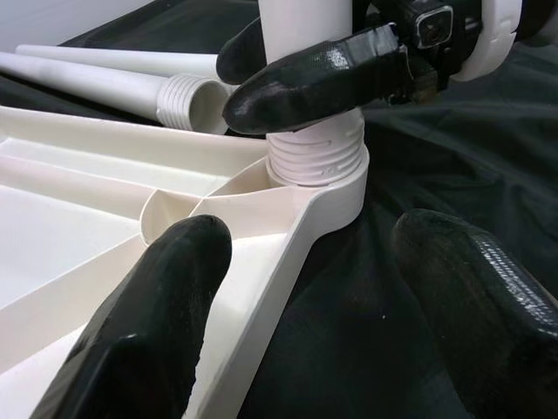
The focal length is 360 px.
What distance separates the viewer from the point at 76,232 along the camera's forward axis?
214 millimetres

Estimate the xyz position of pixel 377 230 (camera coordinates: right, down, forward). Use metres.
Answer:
(0.050, 0.012, 0.192)

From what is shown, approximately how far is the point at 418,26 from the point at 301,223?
3.40 inches

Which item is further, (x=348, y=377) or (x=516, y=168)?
(x=516, y=168)

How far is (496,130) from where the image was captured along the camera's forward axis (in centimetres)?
22.7

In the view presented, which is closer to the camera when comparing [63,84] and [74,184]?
[74,184]

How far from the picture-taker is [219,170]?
0.226 metres

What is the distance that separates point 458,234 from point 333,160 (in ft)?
0.316

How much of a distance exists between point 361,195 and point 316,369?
89 millimetres

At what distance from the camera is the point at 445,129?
9.41 inches

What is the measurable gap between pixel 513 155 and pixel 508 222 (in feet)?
0.186

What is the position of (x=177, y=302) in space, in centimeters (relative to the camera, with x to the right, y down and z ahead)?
(-2.0, 1.7, 6.5)

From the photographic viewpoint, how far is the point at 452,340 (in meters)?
0.074

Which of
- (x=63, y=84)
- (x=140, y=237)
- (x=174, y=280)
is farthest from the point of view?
(x=63, y=84)

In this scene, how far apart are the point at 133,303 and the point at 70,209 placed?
208mm

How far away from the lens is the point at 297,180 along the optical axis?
17.2cm

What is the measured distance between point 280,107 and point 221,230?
0.163 ft

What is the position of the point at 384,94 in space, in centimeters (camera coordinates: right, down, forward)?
(3.5, -4.0, 12.4)

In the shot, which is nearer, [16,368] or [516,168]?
[16,368]

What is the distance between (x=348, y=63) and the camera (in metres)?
0.114

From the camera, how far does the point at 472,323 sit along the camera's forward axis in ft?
0.213

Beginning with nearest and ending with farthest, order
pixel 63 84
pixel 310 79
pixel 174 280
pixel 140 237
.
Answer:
pixel 174 280, pixel 310 79, pixel 140 237, pixel 63 84

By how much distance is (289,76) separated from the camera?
11.7 centimetres
